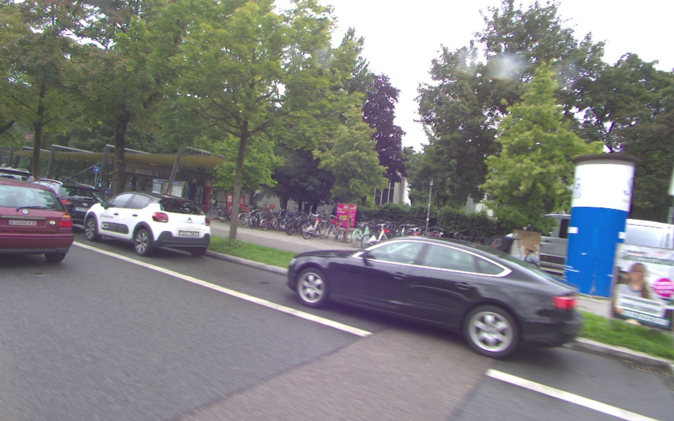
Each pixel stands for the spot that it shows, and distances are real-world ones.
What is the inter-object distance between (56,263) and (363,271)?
567cm

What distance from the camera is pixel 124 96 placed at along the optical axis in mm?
13048

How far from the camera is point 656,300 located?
5614mm

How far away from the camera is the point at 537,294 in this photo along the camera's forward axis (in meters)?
4.48

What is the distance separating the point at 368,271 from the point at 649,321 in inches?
176

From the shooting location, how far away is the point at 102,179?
29.8 meters

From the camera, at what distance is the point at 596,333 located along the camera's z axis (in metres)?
5.99

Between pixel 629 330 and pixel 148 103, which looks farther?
pixel 148 103

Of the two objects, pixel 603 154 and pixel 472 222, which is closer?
pixel 603 154

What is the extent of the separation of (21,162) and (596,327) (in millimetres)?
54616

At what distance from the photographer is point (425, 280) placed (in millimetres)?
5157

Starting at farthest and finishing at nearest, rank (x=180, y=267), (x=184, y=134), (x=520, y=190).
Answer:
(x=520, y=190), (x=184, y=134), (x=180, y=267)

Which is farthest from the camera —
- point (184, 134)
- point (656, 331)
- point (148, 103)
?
point (148, 103)

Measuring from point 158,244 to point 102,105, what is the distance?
7.35 metres

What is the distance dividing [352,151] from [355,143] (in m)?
0.38

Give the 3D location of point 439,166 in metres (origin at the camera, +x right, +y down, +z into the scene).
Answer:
(6.74, -2.80, 24.20)

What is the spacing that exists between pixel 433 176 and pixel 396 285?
19753 millimetres

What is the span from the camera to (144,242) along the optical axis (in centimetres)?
887

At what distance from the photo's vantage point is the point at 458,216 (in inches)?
1259

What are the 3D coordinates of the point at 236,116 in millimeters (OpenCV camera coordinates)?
(-2874, -2584, 10759)

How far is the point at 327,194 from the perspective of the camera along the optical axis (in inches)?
1158

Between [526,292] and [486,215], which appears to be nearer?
[526,292]

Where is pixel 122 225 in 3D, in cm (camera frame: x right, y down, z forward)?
(-535, 36, 936)
